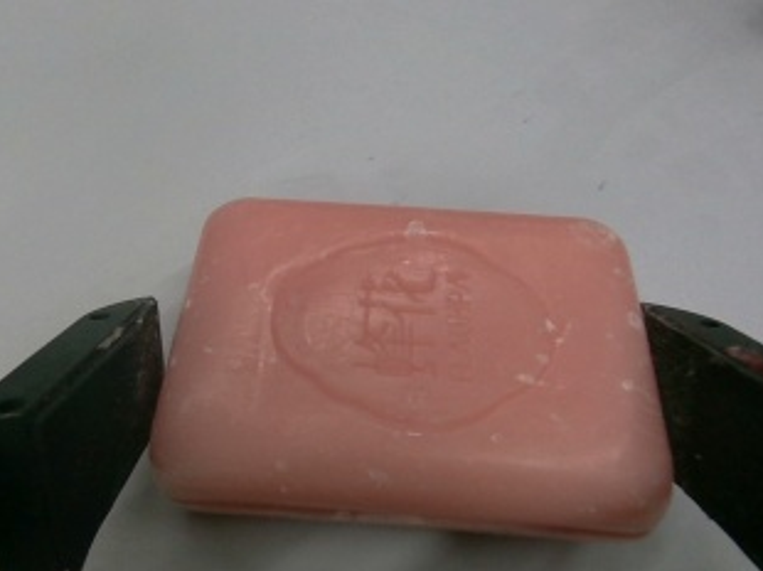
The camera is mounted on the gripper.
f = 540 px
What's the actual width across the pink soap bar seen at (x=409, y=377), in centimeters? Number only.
4.7
